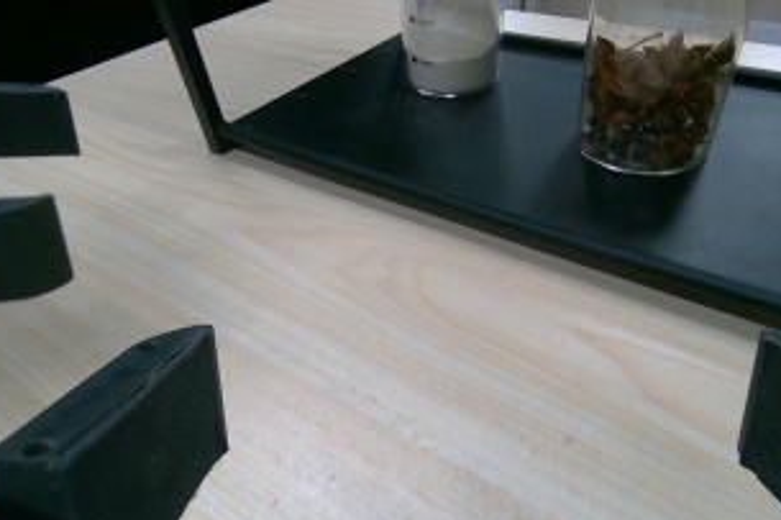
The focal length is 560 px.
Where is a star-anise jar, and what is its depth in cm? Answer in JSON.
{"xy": [664, 44], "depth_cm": 22.2}
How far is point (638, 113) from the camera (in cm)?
24.3
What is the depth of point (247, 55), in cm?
43.7
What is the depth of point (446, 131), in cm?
30.2
